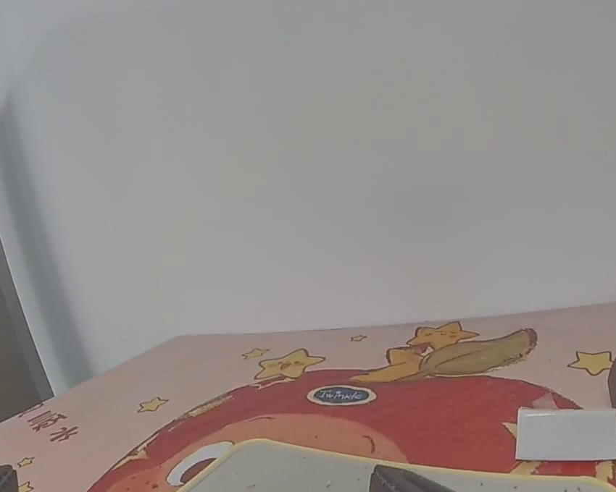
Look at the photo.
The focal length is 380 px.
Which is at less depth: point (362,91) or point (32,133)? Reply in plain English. Comparing point (362,91) with point (32,133), the nearer to the camera is point (362,91).
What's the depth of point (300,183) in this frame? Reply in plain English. The depth at point (300,183) is 0.514 meters.
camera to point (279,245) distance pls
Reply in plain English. In this image, the depth of point (279,245) is roughly 0.548 meters.
